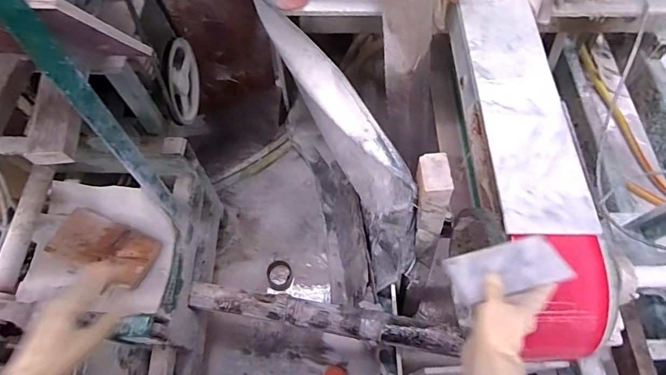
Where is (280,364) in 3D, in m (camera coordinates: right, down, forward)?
(-0.155, 0.522, 1.209)

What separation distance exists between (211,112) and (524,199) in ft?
4.197

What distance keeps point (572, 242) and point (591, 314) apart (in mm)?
111

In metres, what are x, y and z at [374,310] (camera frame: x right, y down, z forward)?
(0.098, 0.288, 0.958)

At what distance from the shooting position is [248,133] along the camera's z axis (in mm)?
1726

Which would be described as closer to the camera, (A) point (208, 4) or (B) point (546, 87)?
(B) point (546, 87)

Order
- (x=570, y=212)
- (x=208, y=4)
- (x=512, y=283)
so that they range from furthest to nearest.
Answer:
(x=208, y=4) > (x=570, y=212) > (x=512, y=283)

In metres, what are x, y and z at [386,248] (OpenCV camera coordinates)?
(0.132, 0.149, 1.006)

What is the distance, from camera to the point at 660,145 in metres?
1.121

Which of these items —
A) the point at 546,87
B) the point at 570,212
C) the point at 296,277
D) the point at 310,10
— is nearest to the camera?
the point at 570,212

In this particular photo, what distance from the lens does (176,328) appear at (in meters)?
0.930

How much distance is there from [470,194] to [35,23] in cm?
86.8

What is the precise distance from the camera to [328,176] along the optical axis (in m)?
1.471

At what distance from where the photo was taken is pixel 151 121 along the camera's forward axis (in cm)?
93.3

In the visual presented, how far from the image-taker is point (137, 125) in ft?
3.167

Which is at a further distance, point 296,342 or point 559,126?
point 296,342

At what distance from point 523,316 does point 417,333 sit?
18.96 inches

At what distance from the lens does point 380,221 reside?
0.961 metres

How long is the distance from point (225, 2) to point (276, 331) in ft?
3.293

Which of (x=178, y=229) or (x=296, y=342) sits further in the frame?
(x=296, y=342)

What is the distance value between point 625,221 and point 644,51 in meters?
0.509

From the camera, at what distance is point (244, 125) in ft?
5.611

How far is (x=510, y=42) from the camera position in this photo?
2.669 ft
